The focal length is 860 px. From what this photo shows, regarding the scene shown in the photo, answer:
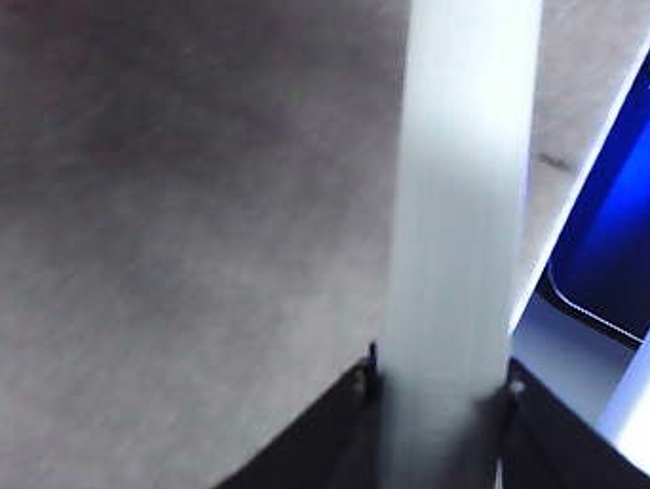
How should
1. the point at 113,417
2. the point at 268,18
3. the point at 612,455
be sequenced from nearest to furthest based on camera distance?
the point at 612,455 → the point at 268,18 → the point at 113,417

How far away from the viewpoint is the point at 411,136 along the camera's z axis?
0.112m

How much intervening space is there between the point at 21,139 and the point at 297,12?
7.9 centimetres

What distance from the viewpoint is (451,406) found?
0.116m

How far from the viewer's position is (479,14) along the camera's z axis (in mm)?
108

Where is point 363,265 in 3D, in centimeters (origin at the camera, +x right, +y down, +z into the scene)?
(1.0, 0.6, 22.7)

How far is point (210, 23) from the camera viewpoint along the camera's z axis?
0.222 m

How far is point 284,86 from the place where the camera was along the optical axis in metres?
0.222

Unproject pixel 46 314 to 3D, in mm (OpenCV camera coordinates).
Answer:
(-73, 18, 242)

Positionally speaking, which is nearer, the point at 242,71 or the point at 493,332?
the point at 493,332

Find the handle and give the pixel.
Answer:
(462, 139)

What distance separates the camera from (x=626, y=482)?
90mm

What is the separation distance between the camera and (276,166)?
0.741 ft

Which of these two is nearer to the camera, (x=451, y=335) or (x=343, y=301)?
(x=451, y=335)

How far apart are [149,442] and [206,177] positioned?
0.244 ft

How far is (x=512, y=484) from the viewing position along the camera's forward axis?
114 millimetres

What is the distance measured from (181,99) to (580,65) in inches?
4.01

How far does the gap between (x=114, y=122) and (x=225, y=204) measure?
0.114ft
